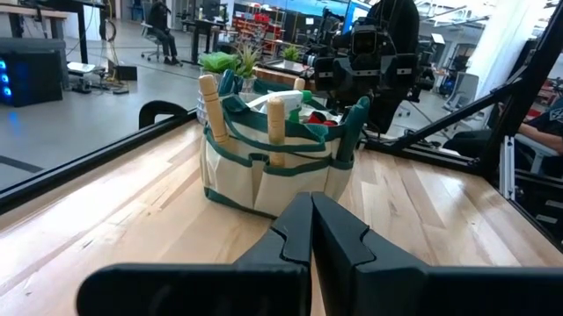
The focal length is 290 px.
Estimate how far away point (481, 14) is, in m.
4.347
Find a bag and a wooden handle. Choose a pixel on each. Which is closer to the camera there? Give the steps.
Bag: pixel (255, 187), depth ≈ 34.8 cm
Wooden handle: pixel (208, 87), depth ≈ 31.2 cm
Depths: 31.2 < 34.8
Closer: wooden handle
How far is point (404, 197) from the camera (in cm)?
51.7
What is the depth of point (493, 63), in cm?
453.7
